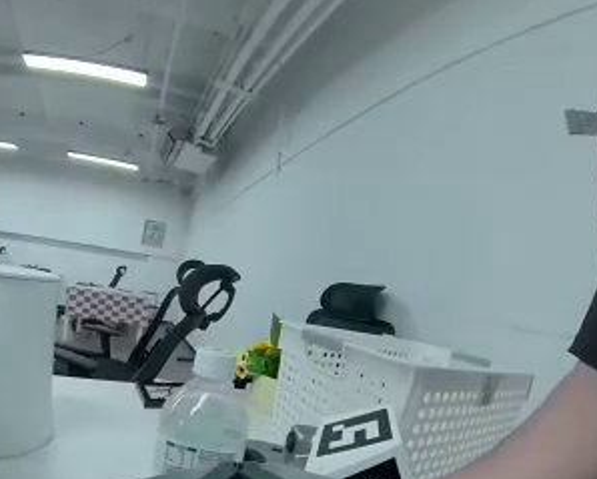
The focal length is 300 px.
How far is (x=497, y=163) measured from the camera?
1.06 m

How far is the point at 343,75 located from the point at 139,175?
16.618 feet

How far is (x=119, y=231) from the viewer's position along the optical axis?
18.125ft

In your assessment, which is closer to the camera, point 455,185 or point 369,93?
point 455,185

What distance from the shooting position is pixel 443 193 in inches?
48.99

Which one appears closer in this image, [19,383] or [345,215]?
[19,383]

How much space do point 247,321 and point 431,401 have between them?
2.47 meters

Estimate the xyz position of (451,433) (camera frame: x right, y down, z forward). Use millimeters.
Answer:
(179, 200, 280)

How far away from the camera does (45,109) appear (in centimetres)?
390.8

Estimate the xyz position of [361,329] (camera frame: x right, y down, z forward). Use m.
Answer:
(0.273, 0.368, 1.242)

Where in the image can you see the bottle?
(201, 427)

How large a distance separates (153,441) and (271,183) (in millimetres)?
2592

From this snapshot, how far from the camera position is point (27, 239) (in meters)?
4.62

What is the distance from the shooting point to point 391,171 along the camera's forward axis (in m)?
1.54

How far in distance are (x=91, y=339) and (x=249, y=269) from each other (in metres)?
2.41

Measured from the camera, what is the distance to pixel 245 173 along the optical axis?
353.6 cm

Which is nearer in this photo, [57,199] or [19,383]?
[19,383]

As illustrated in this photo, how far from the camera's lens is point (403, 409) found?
23.8 cm
